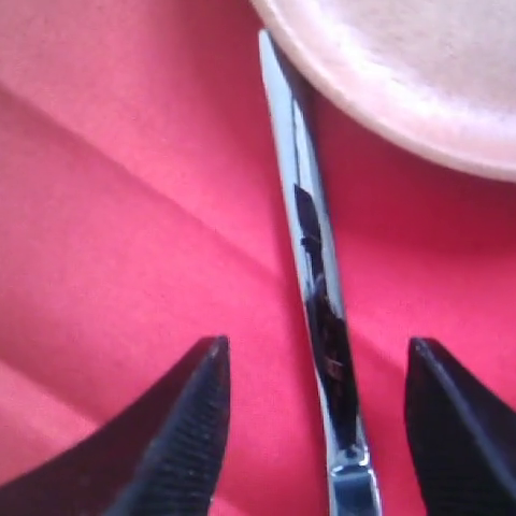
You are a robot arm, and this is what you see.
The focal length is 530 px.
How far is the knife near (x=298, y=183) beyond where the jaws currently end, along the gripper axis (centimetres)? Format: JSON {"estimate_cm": 2.1}
